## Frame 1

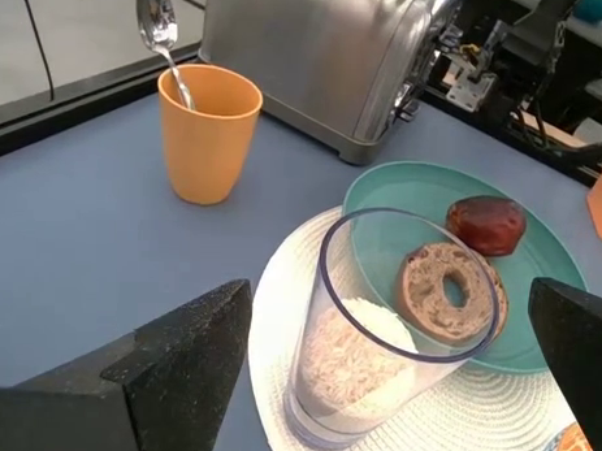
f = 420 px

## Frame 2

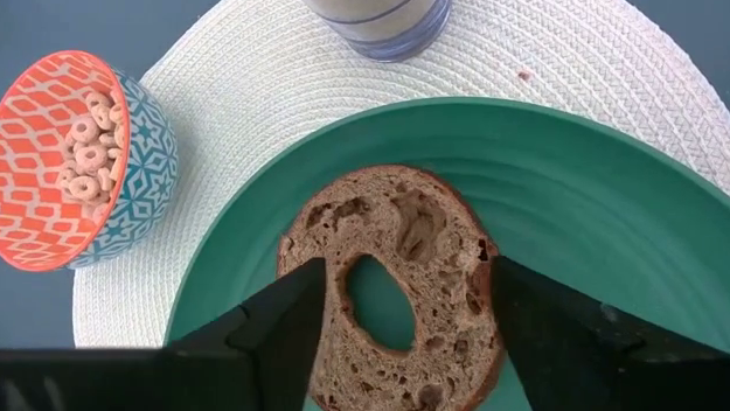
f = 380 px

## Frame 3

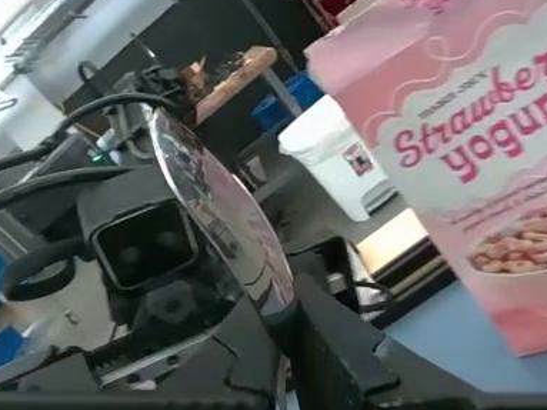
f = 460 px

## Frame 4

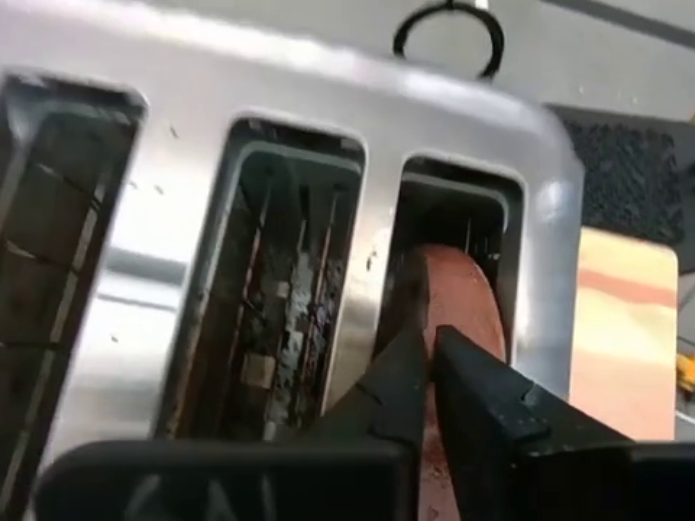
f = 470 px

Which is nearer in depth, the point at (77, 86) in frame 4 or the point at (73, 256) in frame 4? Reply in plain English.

The point at (77, 86) in frame 4, it seems.

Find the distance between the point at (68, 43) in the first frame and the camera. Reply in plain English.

About 221.4 cm from the camera.

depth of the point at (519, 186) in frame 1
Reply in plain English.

56.6 cm, roughly.

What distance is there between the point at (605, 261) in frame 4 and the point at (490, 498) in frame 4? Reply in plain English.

About 30.7 cm apart.

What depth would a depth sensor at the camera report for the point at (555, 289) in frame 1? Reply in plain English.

8.9 cm.

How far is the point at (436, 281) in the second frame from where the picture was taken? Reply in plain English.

Around 14.5 cm.

